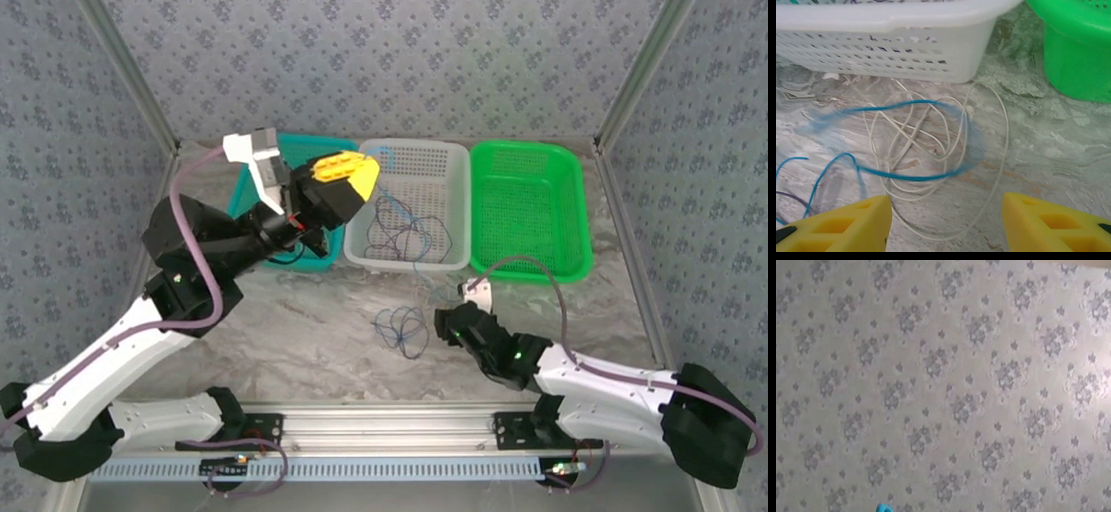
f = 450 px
Pixel column 1026, row 270 has a depth from the camera of 74.5 cm.
Pixel column 824, row 432 has a depth from the camera of 73.8 cm.
From the lens, pixel column 842, row 276 is about 76.8 cm away.
Measured from the camera, pixel column 1090, row 292 is 73.5 cm away.
